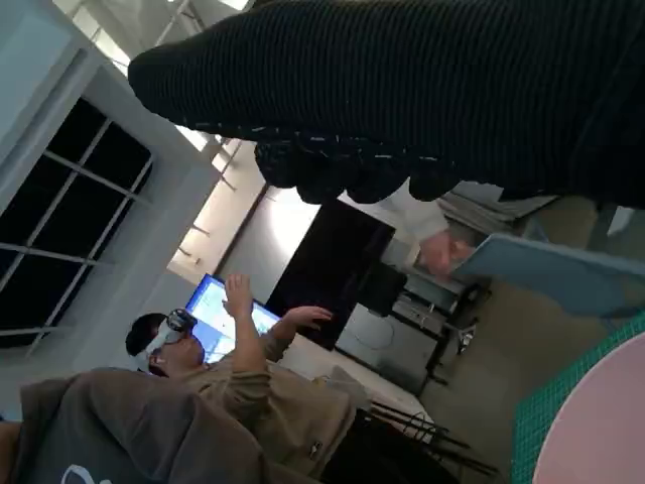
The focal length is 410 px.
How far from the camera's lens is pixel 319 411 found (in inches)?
38.13

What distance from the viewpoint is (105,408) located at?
48.3 centimetres

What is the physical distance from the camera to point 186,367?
1.085 meters

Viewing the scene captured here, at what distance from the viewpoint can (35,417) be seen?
492 mm

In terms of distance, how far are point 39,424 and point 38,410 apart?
15 mm

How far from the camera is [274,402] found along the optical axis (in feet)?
3.115

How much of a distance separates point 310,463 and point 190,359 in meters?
0.432

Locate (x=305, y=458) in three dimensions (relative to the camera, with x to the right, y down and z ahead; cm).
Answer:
(-3.4, 47.3, 87.6)

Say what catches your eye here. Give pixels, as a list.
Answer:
- headset [178, 321]

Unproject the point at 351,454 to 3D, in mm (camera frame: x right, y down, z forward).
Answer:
(69, 496, 937)

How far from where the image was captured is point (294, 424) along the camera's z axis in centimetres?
92.1

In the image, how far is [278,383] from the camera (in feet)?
3.333

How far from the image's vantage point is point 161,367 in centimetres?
107.6
